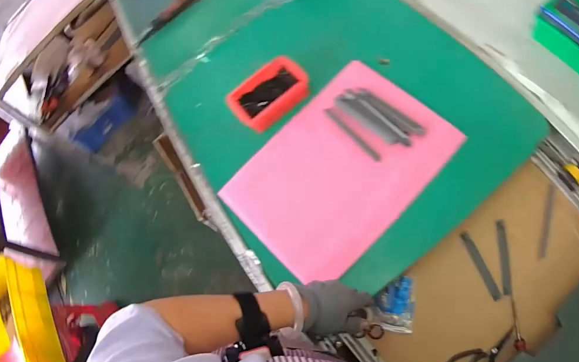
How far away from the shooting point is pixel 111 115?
6.282ft

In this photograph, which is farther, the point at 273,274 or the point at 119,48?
the point at 119,48

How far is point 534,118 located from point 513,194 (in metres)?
0.162

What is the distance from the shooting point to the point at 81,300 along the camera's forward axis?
1614 mm

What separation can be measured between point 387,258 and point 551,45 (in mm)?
578

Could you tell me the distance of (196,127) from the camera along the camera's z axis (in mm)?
828

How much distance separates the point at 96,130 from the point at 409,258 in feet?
6.283

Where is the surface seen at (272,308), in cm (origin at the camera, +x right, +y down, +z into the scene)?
(-2.2, 14.2, 38.6)

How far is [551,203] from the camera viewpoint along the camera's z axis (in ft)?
1.861

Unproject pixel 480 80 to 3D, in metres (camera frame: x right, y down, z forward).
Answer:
(0.382, -0.205, 0.637)

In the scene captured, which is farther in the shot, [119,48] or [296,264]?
[119,48]

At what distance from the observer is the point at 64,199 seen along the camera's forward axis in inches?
75.02

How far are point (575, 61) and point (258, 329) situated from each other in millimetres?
779

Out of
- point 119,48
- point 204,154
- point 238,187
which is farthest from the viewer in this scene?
point 119,48

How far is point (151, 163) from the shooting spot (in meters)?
1.777

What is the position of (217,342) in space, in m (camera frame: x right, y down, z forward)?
(-0.081, 0.171, 0.353)

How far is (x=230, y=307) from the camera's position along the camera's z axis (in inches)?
14.69

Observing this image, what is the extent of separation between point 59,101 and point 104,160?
1.460ft

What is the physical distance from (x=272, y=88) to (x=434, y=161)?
0.357 meters

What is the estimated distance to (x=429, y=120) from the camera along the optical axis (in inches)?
24.46

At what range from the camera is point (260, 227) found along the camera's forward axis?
2.106ft

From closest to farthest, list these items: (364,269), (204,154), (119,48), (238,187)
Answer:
(364,269), (238,187), (204,154), (119,48)
